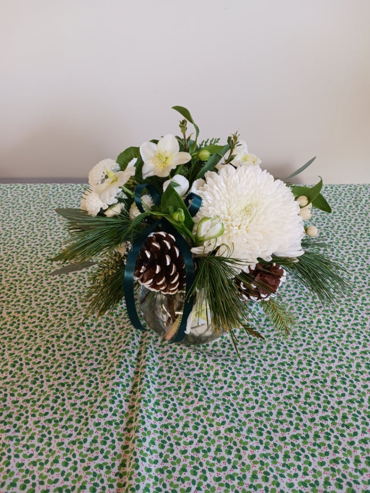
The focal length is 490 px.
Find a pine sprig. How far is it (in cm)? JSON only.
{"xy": [94, 235], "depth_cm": 51.8}
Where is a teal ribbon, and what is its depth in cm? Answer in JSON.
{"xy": [136, 253], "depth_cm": 50.6}
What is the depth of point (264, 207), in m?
0.492
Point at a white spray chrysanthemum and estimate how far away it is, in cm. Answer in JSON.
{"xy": [252, 214], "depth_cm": 49.1}
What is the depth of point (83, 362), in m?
0.620
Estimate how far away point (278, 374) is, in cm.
60.8
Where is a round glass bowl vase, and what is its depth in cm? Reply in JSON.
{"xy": [169, 315], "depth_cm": 59.6}
